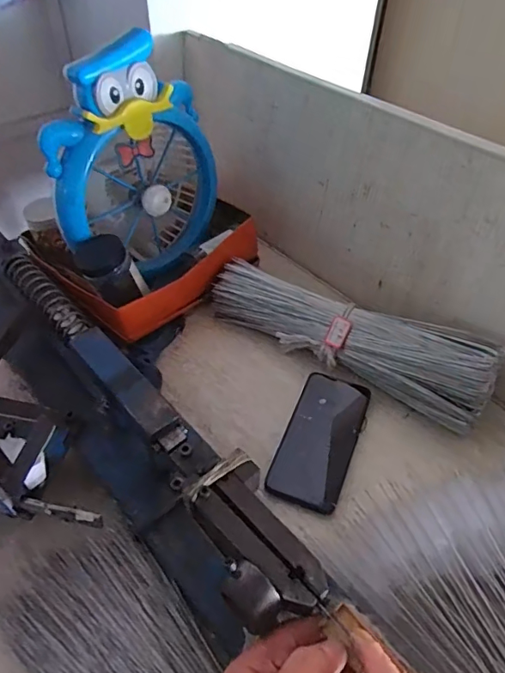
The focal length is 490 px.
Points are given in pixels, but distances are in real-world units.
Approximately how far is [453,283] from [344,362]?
153 millimetres

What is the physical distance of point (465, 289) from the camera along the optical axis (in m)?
0.556

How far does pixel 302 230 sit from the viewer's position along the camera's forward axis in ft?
2.305

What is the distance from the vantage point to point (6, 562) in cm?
45.8

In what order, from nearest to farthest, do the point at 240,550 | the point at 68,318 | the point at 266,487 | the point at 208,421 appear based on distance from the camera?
the point at 240,550
the point at 68,318
the point at 266,487
the point at 208,421

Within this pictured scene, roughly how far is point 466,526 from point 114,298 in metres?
0.455

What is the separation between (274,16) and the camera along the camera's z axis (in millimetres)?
775

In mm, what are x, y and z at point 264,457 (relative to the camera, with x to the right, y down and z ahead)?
(13, 131, 529)

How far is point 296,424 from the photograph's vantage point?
1.820 feet

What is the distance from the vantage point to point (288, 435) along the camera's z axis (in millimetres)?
547

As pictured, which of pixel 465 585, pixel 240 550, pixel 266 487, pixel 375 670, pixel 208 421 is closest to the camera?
pixel 375 670

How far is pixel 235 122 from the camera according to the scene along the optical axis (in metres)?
0.691

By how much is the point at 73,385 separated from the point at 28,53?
57.9 centimetres

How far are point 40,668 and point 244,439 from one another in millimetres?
269

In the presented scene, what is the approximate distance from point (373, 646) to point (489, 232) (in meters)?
0.401

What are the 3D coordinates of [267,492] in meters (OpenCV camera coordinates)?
(0.015, 0.160, 0.502)

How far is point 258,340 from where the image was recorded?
2.088 feet

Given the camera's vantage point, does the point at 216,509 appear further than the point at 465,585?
No

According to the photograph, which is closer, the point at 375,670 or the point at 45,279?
the point at 375,670

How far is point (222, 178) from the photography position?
74.7 cm

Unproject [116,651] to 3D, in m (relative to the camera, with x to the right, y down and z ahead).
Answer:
(-0.113, 0.262, 0.408)

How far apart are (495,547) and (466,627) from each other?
0.216 ft

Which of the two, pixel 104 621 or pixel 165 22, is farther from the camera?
pixel 165 22
